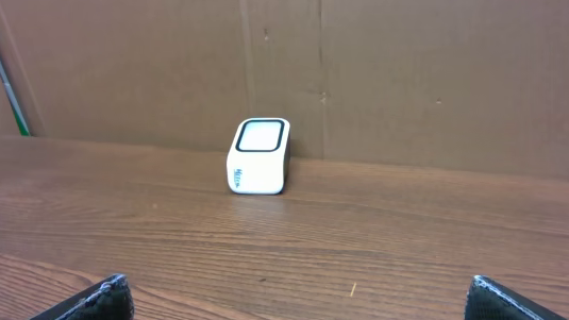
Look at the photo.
Give me the depth of the point at (544,128). Reply in plain English.
Judging by eye, the point at (544,128) is 51.5 cm from the camera.
please estimate depth for the point at (215,188)
Reply in plain English.
Seen from the camera, the point at (215,188) lies at a depth of 57.2 cm.
Would the point at (367,128) be more than 100 cm from the camera in this shot?
no
Can you tell how far the point at (120,269) is from the camera? Reply in plain English.
Measured from the camera, the point at (120,269) is 39.9 cm away.
